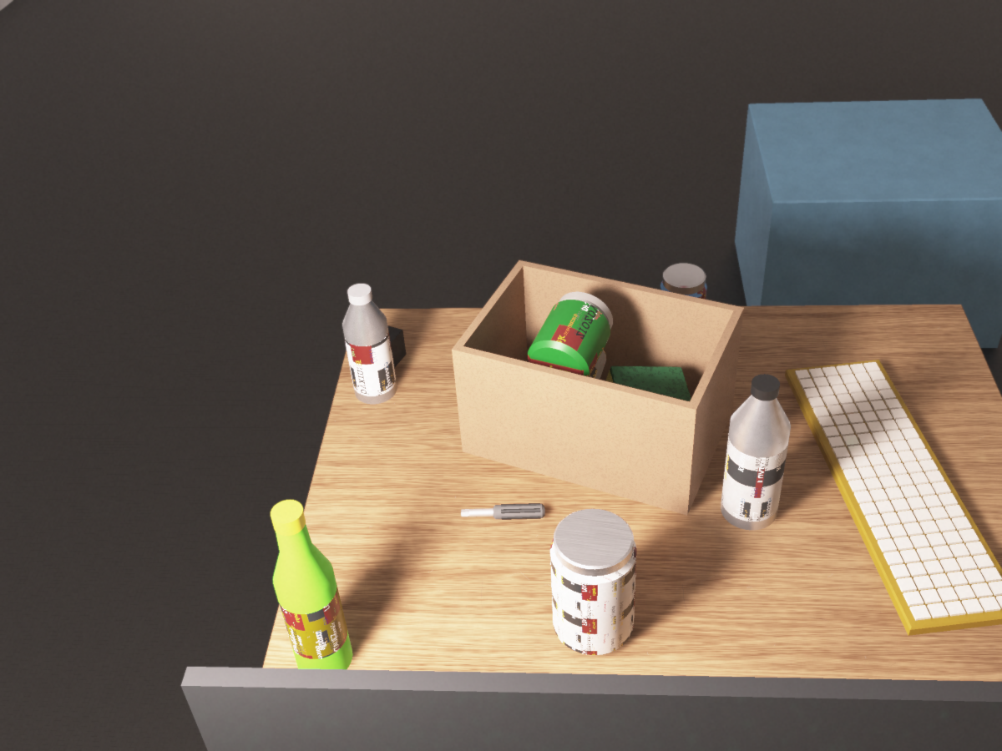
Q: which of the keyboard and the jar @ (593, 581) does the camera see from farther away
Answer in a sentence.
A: The keyboard sits farther back.
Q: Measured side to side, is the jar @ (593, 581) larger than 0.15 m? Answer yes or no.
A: no
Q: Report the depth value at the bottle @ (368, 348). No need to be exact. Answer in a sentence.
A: The depth is 1.4 m.
